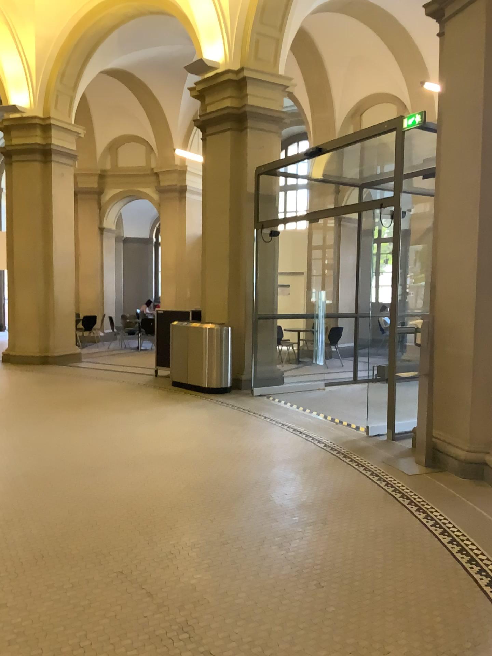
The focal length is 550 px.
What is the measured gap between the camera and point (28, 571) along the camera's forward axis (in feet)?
9.62

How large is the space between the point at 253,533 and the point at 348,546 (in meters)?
0.58

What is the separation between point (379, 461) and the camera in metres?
4.83

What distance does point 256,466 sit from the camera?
183 inches

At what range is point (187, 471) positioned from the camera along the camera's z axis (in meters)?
4.49

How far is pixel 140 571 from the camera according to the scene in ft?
9.64

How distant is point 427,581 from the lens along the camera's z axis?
2.89 m

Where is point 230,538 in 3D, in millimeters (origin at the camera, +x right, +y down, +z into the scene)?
(-87, 1325, 3332)

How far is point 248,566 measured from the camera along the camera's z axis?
3004 millimetres

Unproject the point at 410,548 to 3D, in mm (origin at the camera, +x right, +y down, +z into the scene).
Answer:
(982, 1354, 3252)

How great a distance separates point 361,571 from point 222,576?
757 mm

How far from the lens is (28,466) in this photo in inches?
178

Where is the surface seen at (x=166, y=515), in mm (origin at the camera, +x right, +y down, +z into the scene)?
(-524, 1298, 3652)

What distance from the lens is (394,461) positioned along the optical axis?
4.84 metres
